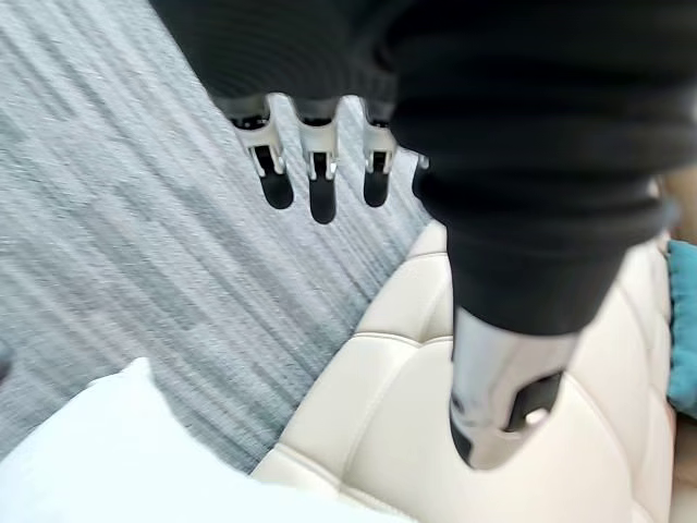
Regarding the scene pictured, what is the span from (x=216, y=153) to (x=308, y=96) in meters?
0.518

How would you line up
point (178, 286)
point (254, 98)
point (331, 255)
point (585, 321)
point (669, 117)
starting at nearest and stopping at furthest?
point (669, 117) → point (585, 321) → point (254, 98) → point (178, 286) → point (331, 255)

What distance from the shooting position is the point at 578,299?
6.2cm

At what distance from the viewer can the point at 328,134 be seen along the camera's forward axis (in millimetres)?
140

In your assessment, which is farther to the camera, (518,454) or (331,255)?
(331,255)

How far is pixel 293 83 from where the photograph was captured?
0.230 feet

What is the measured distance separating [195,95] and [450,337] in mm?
517

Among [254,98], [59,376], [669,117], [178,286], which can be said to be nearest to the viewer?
[669,117]

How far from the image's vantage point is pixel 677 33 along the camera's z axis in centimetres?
3.9

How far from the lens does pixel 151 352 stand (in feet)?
1.406

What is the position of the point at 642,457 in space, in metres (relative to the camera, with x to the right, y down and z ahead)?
(0.422, 0.279, 0.490)

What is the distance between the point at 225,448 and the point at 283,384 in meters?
0.119

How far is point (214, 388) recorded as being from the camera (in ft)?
1.570

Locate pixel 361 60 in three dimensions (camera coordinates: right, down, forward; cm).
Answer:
(0.0, -3.7, 5.8)

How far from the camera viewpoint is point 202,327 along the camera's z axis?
475mm

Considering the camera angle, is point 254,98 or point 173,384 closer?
point 254,98

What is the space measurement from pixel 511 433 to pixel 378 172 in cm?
12.3

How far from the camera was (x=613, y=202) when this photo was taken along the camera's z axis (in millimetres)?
51

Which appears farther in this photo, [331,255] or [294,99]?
[331,255]

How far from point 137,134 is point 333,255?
0.361 meters

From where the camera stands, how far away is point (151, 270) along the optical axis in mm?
438

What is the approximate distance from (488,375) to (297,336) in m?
0.527

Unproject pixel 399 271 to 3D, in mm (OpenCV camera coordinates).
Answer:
(69, 2, 566)
